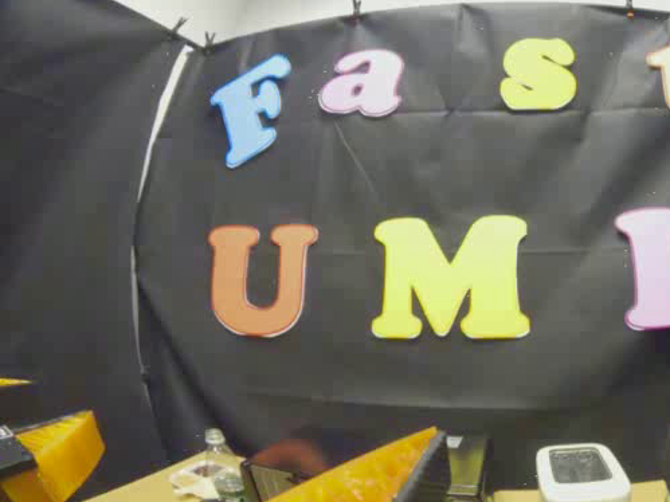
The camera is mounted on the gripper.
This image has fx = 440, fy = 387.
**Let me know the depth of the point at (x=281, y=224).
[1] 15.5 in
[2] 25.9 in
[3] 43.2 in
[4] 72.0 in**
3

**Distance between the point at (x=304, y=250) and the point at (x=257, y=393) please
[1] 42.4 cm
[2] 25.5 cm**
1

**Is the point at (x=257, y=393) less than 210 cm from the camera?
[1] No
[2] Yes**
2

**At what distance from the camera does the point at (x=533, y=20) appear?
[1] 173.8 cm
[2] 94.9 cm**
2

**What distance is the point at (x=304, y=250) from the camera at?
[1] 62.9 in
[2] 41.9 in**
2

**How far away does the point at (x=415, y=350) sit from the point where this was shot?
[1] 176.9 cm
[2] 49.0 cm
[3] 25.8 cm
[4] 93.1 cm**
4

